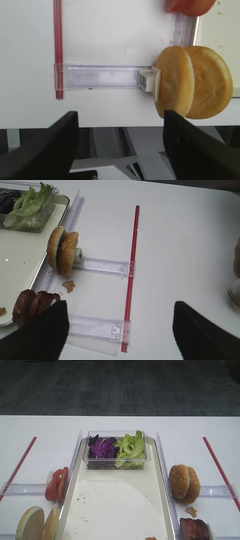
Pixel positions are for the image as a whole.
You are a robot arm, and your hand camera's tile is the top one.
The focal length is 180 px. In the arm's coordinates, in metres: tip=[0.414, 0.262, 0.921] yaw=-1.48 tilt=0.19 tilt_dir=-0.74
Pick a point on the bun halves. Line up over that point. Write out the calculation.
Bun halves: at (191, 86)
Spot straight below the gripper: (104, 74)
Offset right in the image ≈ 0.080 m
Offset up in the image ≈ 0.006 m (as if seen from straight overhead; perspective puts the point's pixel below the landing spot)
Image right, in the arm's axes = (cos(yaw), sin(yaw)) = (cos(-1.48), sin(-1.48)) = (0.091, -0.996)
Image up, in the arm's axes = (-sin(yaw), cos(yaw)) = (0.996, 0.091)
Move = offset right * image right + offset up * image up = 0.080 * (0.091, -0.996) + 0.006 * (0.996, 0.091) = (0.013, -0.079) m
Goal = tip + move = (0.414, 0.262) + (0.013, -0.079) = (0.427, 0.183) m
Length of the move = sqrt(0.013^2 + (-0.079)^2) = 0.080 m
Lined up to begin with (within 0.02 m)? 0.080 >= 0.02, so no
